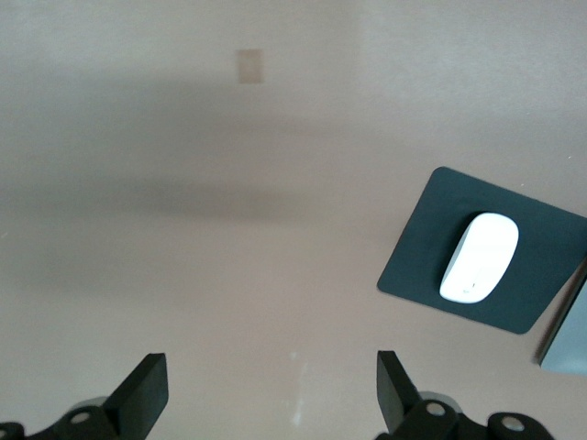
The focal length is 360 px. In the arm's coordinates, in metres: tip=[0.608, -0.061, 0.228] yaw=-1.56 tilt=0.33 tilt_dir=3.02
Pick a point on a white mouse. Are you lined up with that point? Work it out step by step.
White mouse: at (483, 252)
Going straight down, the gripper lands at: (295, 191)
Offset right in the picture: about 0.200 m
Offset up in the picture: about -0.061 m
Picture right, in the arm's axes = (cos(yaw), sin(yaw)) = (cos(-1.56), sin(-1.56)) = (0.011, -1.000)
Picture up, in the arm's axes = (-sin(yaw), cos(yaw)) = (1.000, 0.011)
Move = offset right * picture right + offset up * picture up = 0.200 * (0.011, -1.000) + (-0.061) * (1.000, 0.011) = (-0.059, -0.201) m
Target = tip + move = (0.608, -0.061) + (-0.059, -0.201) = (0.549, -0.262) m
Length of the move = sqrt((-0.059)^2 + (-0.201)^2) = 0.209 m
Lined up (within 0.02 m)? 0.209 >= 0.02, so no
